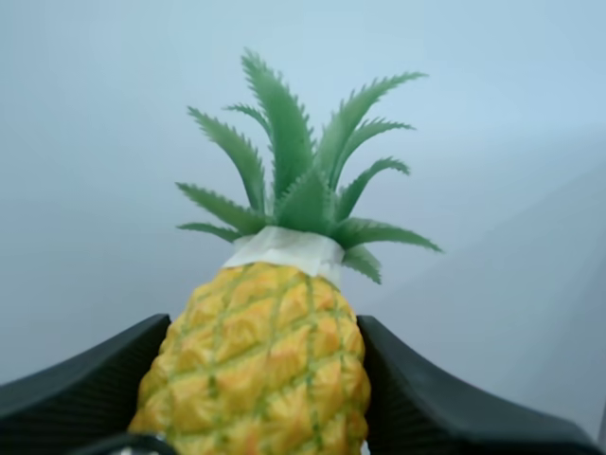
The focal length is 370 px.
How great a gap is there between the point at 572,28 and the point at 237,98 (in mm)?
328

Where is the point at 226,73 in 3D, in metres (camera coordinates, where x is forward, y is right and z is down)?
(0.341, -0.073, -0.147)

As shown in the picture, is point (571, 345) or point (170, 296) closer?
point (170, 296)

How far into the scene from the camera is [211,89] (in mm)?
342

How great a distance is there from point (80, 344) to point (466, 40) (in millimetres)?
491

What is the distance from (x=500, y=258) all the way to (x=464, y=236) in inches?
1.89

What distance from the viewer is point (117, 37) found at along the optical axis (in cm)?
32.9

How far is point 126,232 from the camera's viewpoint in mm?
361

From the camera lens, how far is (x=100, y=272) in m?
0.367

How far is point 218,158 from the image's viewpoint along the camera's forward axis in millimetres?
352

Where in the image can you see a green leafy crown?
(298, 170)

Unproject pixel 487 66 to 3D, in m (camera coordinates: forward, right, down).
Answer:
(0.352, 0.176, -0.159)

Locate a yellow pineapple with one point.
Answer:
[260, 364]

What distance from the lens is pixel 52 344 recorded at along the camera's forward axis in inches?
14.81

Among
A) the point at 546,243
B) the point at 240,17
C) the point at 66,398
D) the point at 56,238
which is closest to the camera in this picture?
the point at 66,398

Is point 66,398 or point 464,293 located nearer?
point 66,398

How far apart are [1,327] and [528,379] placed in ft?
1.869

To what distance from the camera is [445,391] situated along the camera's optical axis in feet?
0.233

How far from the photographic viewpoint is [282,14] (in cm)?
33.3
